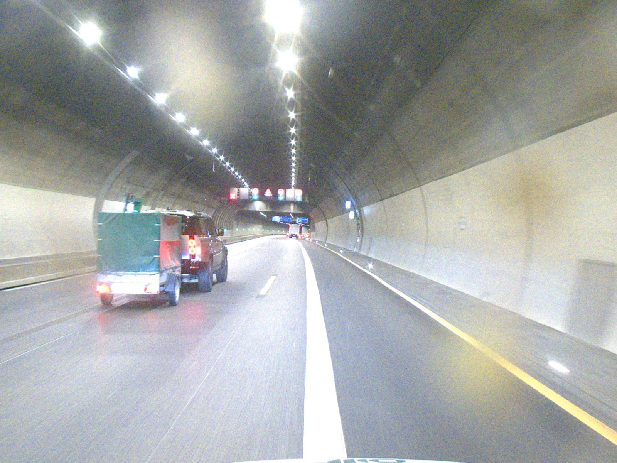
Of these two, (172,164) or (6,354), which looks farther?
(172,164)

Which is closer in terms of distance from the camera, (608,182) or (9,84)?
(608,182)

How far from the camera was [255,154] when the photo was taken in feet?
188

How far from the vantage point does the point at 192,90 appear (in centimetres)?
3090

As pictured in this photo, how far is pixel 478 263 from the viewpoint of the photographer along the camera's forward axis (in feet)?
49.5

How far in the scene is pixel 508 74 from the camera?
10.5 metres

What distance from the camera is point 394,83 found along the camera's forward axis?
16939mm

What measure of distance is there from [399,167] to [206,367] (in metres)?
18.0

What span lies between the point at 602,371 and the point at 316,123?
26.3 m

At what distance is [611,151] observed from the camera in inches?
328

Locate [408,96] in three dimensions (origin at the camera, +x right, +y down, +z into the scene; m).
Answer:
(2.69, -3.43, 16.55)

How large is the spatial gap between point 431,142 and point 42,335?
11.9 m

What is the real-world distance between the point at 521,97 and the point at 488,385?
19.3ft

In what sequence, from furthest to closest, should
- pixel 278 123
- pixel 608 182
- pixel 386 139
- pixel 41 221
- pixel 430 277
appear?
pixel 278 123, pixel 41 221, pixel 386 139, pixel 430 277, pixel 608 182

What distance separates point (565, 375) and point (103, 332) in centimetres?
634

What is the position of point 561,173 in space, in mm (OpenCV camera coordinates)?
(4149, -907, 10120)

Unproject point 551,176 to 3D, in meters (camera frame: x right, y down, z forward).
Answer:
(4.13, -0.89, 10.50)

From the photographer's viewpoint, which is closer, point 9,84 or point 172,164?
point 9,84

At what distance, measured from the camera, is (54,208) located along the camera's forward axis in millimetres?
31704

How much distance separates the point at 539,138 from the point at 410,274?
41.1 ft

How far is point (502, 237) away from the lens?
13.5 meters

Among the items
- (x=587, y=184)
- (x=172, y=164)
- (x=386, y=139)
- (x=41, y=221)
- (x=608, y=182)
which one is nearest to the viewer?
(x=608, y=182)

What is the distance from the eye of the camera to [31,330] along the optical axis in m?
9.21
